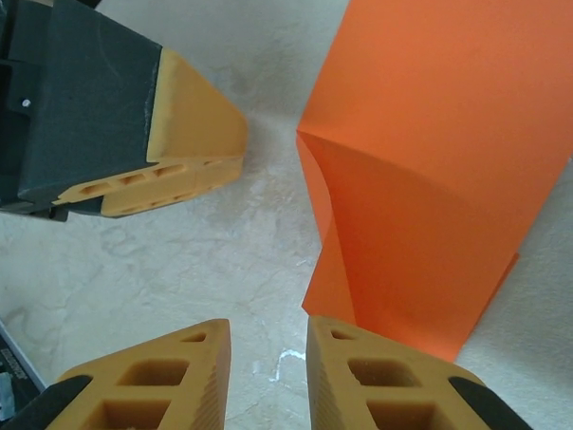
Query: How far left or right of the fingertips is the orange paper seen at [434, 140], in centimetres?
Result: Right: 6.0 cm
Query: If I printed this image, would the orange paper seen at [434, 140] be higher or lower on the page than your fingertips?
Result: Higher
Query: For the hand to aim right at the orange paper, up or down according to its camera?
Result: Up
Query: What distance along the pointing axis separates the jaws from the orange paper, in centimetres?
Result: Around 6.4 cm
